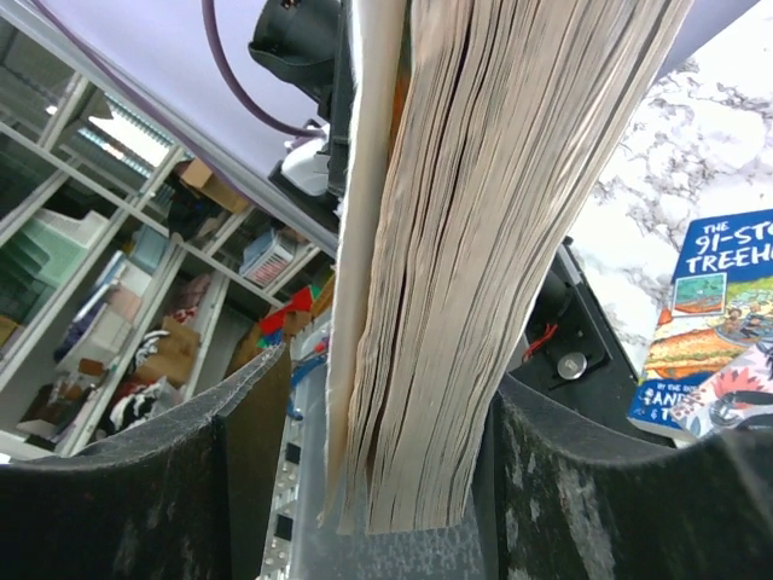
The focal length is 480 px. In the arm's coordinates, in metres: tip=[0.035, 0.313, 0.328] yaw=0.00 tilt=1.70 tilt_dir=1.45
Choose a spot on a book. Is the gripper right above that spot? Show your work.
Book: at (718, 314)
Spot straight below the gripper: below the picture
Error right in the picture ≈ 0.093 m
Error up in the picture ≈ 0.172 m
Picture right, in the arm's axes = (cos(yaw), sin(yaw)) = (cos(0.00), sin(0.00)) = (1.000, 0.000)
Picture up, in the arm's axes = (-sin(yaw), cos(yaw)) = (0.000, 1.000)
Move = error right × picture right + error up × picture up = 0.093 × (1.000, 0.000) + 0.172 × (0.000, 1.000) = (0.093, 0.172) m
Target = tip + move = (0.035, 0.313) + (0.093, 0.172) = (0.128, 0.485) m
Length of the move = √(0.093² + 0.172²) = 0.196 m
Lined up (within 0.02 m)? 0.196 ≥ 0.02, so no
